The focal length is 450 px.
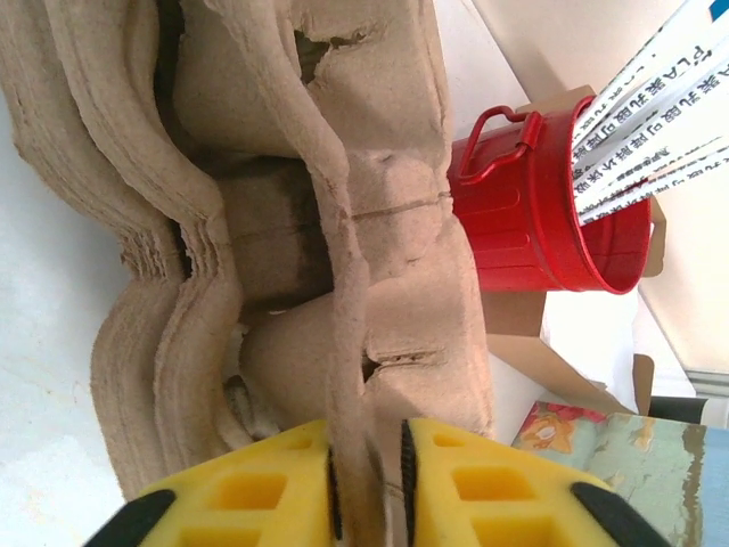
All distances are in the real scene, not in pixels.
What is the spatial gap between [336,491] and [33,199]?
5.86 inches

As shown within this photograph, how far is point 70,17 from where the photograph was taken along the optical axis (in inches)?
3.27

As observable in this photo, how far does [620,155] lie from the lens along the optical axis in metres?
0.203

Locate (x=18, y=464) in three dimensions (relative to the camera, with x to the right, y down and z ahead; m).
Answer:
(-0.115, 0.064, 0.148)

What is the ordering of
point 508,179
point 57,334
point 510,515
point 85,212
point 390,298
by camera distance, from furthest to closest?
point 508,179
point 57,334
point 85,212
point 390,298
point 510,515

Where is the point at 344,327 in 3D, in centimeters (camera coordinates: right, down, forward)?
(-0.3, 0.8, 6.9)

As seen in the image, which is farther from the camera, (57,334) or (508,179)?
(508,179)

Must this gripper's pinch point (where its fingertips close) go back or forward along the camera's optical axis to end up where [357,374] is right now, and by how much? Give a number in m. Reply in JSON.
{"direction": "back", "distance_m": 0.024}

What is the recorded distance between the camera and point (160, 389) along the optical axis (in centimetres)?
9.7

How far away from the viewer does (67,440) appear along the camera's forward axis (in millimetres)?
157

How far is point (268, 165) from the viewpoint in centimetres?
11.5

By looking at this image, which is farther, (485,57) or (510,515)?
(485,57)

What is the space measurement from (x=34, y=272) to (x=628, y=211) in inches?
10.92

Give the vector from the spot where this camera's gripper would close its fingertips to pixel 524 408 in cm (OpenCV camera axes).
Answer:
(12.8, 7.5, 26.9)

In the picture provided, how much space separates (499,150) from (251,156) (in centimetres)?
13.2

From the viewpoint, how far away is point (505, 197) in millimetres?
201

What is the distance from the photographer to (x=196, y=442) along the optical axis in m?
0.098

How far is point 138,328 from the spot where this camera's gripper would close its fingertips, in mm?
66

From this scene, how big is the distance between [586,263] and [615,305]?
235mm

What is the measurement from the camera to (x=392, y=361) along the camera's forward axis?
0.088 meters

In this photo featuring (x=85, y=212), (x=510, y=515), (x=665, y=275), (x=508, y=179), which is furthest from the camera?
(x=665, y=275)

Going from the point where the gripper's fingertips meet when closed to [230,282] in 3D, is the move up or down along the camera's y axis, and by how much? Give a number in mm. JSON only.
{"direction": "up", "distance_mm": 33}

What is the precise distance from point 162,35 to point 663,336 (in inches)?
28.41

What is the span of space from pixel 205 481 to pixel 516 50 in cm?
41.7

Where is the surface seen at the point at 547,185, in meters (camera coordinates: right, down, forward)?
(0.076, -0.037, 0.187)

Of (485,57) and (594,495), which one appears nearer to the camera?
(594,495)

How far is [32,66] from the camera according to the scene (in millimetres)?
96
